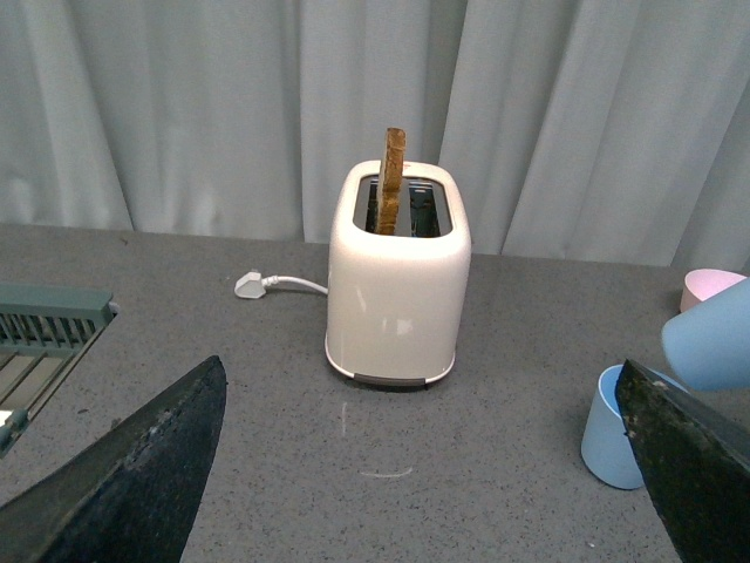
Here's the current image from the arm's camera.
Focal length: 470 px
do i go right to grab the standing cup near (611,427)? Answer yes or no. Yes.
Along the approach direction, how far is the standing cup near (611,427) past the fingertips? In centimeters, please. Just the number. 19
